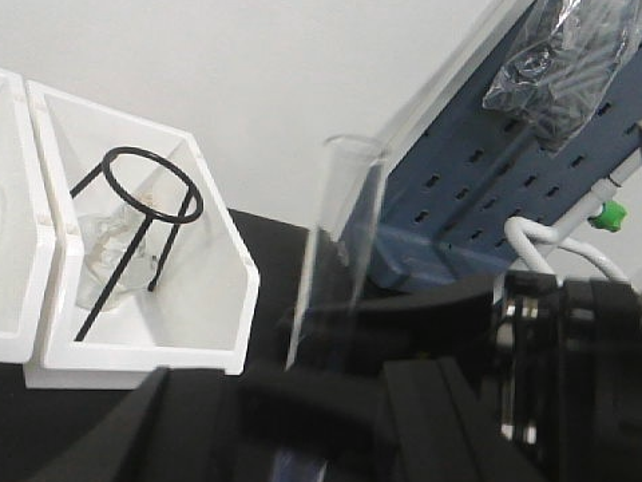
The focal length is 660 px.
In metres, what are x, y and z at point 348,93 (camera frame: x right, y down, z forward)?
(0.031, -0.168, 0.751)

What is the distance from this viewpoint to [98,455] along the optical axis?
8.2cm

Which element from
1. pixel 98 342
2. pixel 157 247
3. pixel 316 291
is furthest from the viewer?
pixel 157 247

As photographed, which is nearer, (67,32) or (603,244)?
(67,32)

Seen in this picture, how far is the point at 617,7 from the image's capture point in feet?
2.439

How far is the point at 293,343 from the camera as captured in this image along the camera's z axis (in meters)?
0.192

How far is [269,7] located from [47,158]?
0.281m

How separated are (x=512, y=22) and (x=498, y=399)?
2.139 ft

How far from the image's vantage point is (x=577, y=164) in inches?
38.99

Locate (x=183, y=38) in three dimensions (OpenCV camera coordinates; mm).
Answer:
(-128, -190, 618)

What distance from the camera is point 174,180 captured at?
595 mm

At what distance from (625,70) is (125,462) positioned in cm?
93.7

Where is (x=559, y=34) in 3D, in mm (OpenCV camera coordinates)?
(252, -219, 709)

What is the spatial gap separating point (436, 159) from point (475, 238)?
221 mm

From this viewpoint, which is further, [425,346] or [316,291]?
[425,346]

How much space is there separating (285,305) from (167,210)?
19.1cm

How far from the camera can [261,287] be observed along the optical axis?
0.719 metres

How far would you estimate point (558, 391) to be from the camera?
162mm

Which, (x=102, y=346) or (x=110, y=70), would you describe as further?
(x=110, y=70)

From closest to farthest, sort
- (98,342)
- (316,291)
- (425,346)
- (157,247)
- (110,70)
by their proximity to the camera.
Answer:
1. (316,291)
2. (425,346)
3. (98,342)
4. (157,247)
5. (110,70)

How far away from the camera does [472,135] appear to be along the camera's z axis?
2.780 ft

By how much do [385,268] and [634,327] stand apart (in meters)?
0.685

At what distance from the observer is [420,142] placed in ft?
2.720
